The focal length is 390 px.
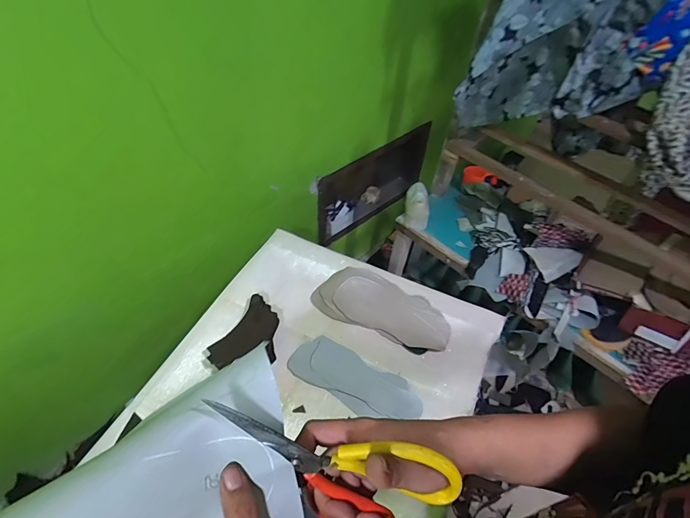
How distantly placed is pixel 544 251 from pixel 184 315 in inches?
45.79

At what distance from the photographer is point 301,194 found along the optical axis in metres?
1.352

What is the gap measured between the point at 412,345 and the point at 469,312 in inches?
6.31

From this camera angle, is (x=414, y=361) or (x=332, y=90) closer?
(x=414, y=361)

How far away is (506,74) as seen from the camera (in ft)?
2.857

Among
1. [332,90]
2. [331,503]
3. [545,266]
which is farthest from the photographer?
[332,90]

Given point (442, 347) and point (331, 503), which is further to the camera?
point (442, 347)

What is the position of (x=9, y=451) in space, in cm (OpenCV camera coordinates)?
(-96.5, 55.3, 111.3)

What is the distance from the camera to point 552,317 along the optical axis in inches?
39.82

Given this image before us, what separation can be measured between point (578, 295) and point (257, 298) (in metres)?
0.818

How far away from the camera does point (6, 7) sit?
0.669 m

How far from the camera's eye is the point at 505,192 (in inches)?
50.56

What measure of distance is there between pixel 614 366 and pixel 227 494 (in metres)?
1.024

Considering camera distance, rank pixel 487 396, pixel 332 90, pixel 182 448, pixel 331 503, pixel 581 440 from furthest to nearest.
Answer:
pixel 487 396
pixel 332 90
pixel 581 440
pixel 331 503
pixel 182 448

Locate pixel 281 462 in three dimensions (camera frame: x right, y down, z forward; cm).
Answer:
(-4.9, 15.5, 29.5)

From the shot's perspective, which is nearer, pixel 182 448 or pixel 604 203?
pixel 182 448

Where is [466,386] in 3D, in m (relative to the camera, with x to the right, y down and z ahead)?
(0.250, 0.261, 0.794)

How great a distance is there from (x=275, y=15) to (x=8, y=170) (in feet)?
2.365

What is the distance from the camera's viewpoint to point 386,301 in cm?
87.1

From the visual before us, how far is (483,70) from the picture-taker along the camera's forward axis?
889mm

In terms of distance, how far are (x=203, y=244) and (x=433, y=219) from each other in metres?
0.733

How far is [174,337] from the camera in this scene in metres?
1.362

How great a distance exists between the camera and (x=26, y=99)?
2.503ft
